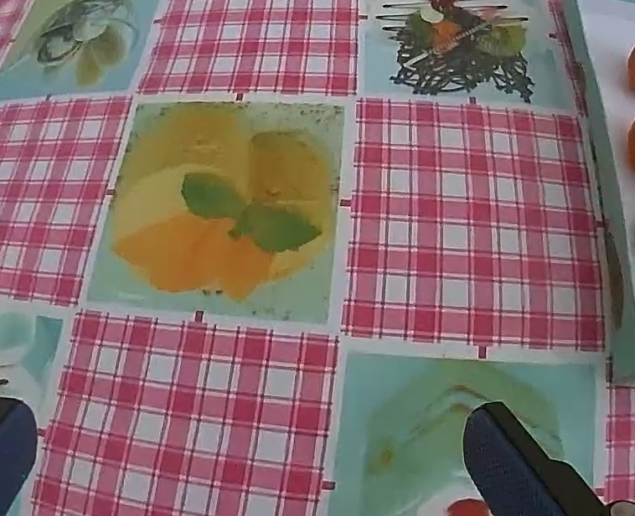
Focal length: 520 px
pixel (105, 136) distance from lens	258 mm
deeper of pixel (439, 463) and pixel (496, 206)	pixel (496, 206)
closer one (pixel (151, 324), pixel (243, 34))	pixel (151, 324)
pixel (26, 45) camera depth	293 mm
